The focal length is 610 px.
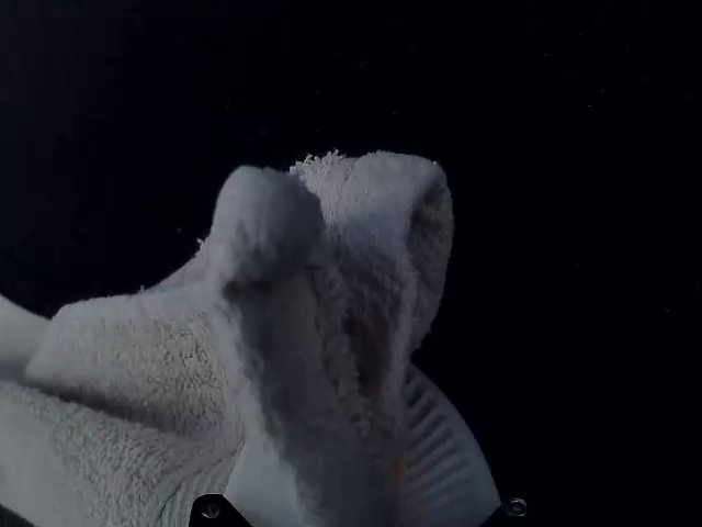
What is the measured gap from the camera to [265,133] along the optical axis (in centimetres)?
15.6

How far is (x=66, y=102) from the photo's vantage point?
24.8 centimetres

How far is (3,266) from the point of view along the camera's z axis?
10.96 inches

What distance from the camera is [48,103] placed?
0.850ft

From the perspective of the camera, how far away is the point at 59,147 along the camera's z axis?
0.804 feet

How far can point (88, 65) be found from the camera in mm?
238

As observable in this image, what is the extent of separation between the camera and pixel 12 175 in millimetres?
281

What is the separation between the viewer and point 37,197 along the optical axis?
0.835ft
